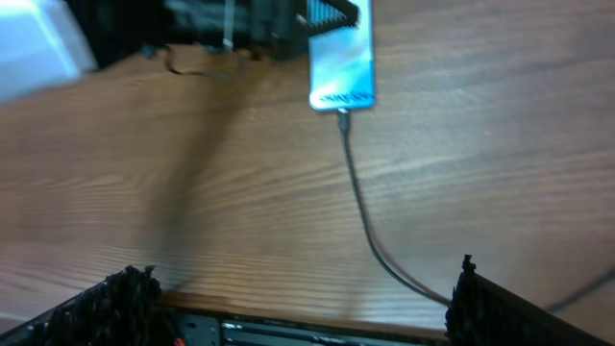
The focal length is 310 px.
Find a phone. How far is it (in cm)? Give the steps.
Location: (342, 71)
Endpoints: (310, 56), (373, 54)
Size in the image = sqrt((373 - 310)**2 + (56 - 54)**2) = 63 px
True size ~ 7.8 cm
Depth = focal length * true size / size in the image = 310 * 7.8 / 63 = 38.4 cm
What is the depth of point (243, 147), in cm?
43.5
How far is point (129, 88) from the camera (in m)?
0.51
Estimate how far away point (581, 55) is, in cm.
30.4
